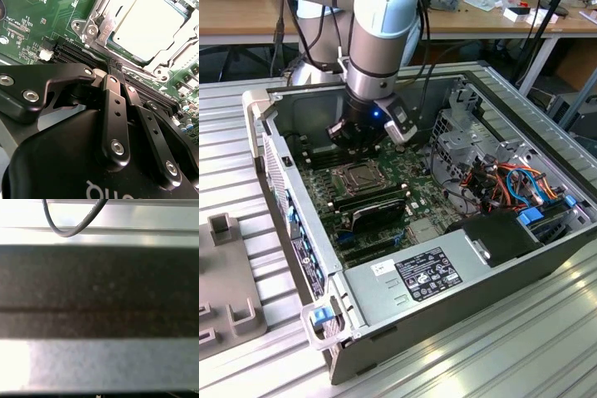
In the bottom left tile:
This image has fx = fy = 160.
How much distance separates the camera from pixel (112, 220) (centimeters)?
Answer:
22 centimeters
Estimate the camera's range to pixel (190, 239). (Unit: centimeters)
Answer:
23 centimeters
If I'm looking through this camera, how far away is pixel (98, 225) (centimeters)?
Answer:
22 centimeters
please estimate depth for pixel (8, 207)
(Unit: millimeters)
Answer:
201 millimeters
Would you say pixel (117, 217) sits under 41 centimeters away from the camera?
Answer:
yes
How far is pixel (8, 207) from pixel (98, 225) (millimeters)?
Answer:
116 millimeters
